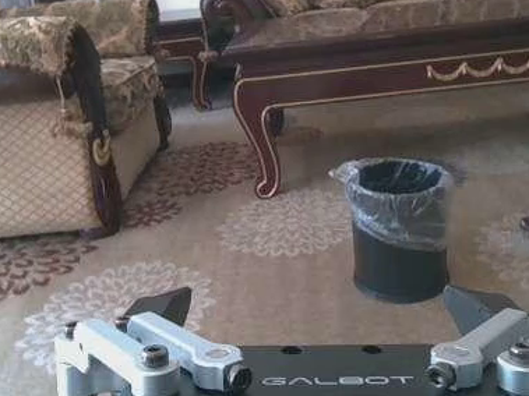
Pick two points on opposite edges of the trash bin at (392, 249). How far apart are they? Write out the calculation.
Real size ~ 33.9 cm
Edges: (392, 159), (392, 301)
Size in the image = 301 - 159 = 142 px
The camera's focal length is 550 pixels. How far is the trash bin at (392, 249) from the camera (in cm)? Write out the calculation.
Distance from the camera = focal length * real size / size in the image = 550 * 33.9 / 142 = 131.3 cm
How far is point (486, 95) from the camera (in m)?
2.648
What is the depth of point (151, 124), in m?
2.267
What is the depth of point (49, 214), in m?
1.613
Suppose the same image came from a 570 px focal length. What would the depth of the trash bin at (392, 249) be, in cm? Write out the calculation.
Distance from the camera = focal length * real size / size in the image = 570 * 33.9 / 142 = 136.1 cm
